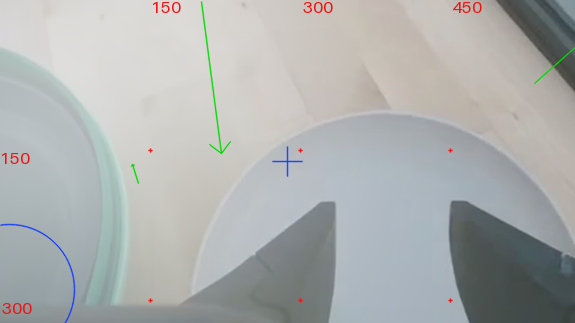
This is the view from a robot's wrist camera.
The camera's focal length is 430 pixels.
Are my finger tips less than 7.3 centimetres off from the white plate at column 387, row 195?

no

